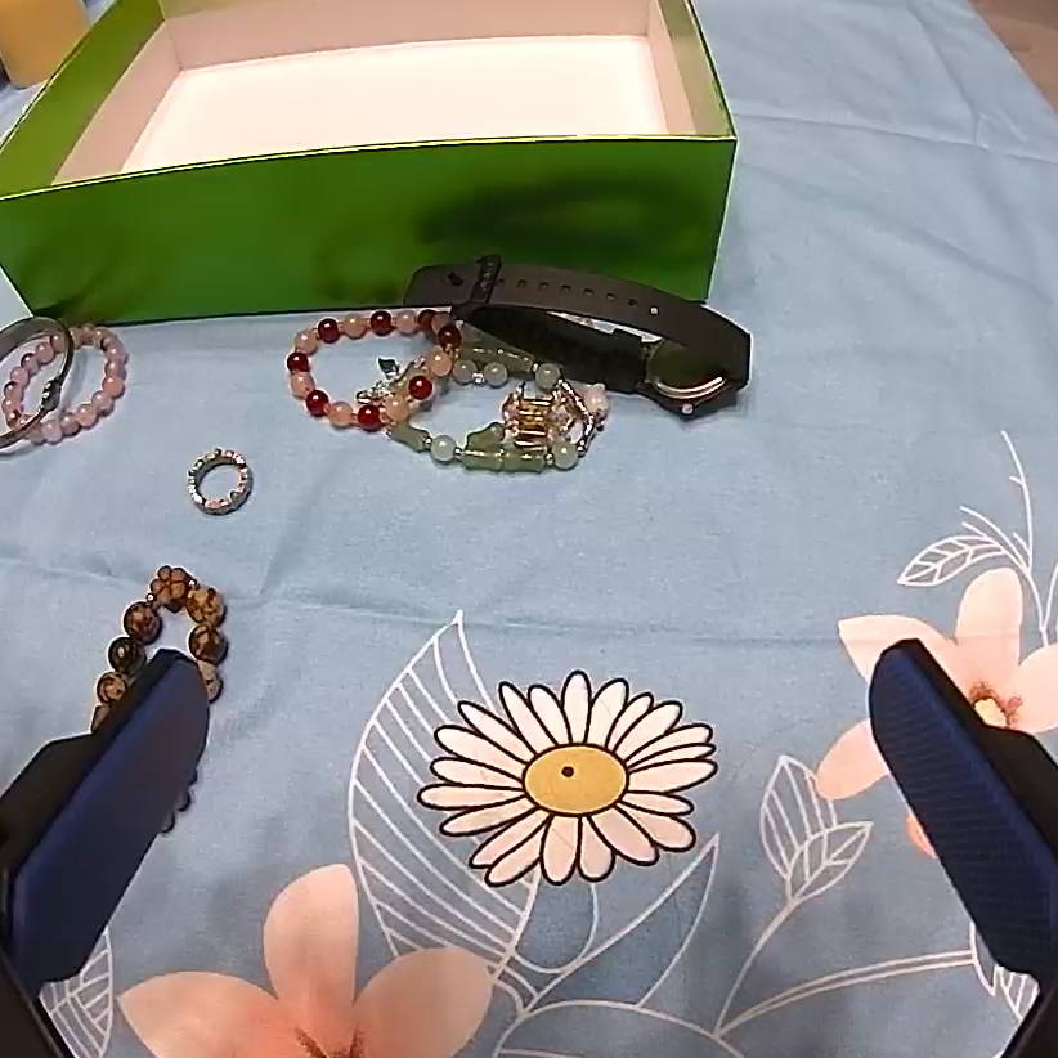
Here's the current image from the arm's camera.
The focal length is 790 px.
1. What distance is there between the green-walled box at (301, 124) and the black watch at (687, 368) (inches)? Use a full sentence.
The black watch at (687, 368) lies at a distance from the green-walled box at (301, 124) of about 9 in.
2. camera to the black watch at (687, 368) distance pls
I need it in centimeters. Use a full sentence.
From the lens, the black watch at (687, 368) is about 25 cm away.
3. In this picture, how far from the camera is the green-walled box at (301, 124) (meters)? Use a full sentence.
From where the picture was taken, the green-walled box at (301, 124) is about 0.35 m away.
